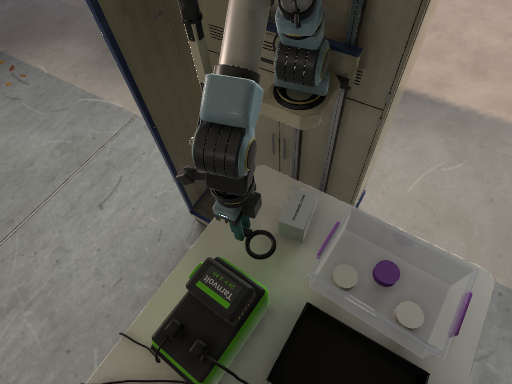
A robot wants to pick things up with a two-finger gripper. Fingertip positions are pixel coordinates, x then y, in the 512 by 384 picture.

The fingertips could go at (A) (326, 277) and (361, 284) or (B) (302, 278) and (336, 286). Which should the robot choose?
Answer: A

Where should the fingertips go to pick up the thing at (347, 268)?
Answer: [[329, 270], [359, 287]]

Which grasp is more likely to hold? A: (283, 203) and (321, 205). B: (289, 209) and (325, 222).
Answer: A

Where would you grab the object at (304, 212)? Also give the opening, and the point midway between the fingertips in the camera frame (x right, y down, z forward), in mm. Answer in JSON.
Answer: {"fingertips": [[282, 208], [315, 220]], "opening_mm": 82, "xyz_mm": [100, 52, 767]}

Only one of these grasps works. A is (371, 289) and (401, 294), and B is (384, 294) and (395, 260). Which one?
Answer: B

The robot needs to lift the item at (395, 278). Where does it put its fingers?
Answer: [[370, 263], [399, 287]]

